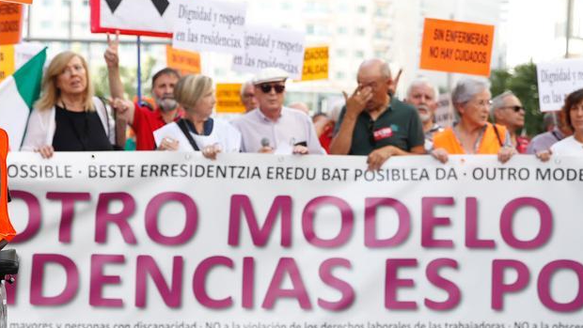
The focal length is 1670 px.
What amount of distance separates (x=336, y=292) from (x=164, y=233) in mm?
1137

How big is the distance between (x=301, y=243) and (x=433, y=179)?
937 millimetres

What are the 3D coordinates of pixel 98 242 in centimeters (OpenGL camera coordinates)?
(-120, -49, -1029)

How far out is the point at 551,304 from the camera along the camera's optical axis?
1046 centimetres

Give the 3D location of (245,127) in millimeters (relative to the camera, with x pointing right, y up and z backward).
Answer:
(-306, 246, -11161)

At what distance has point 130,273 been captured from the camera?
1026 centimetres

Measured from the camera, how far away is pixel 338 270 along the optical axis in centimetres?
1043

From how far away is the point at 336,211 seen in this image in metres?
10.5

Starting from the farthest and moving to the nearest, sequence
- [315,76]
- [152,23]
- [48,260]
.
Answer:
1. [315,76]
2. [152,23]
3. [48,260]

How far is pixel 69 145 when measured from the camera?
10526 millimetres

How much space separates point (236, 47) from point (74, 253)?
4.79m

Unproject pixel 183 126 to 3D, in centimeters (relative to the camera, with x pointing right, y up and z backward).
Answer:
(-70, 24, -1077)

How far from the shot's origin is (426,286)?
10458mm

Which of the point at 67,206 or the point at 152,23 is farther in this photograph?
the point at 152,23

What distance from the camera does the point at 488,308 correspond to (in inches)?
412

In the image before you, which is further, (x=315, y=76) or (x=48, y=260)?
(x=315, y=76)

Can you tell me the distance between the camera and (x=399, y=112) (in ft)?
35.2

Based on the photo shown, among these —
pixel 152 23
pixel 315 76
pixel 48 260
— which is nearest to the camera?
pixel 48 260

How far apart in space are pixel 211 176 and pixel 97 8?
263cm

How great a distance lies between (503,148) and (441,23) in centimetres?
511

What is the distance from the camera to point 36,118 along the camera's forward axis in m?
10.6

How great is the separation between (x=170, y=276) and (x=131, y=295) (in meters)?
0.27

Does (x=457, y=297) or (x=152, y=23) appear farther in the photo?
(x=152, y=23)
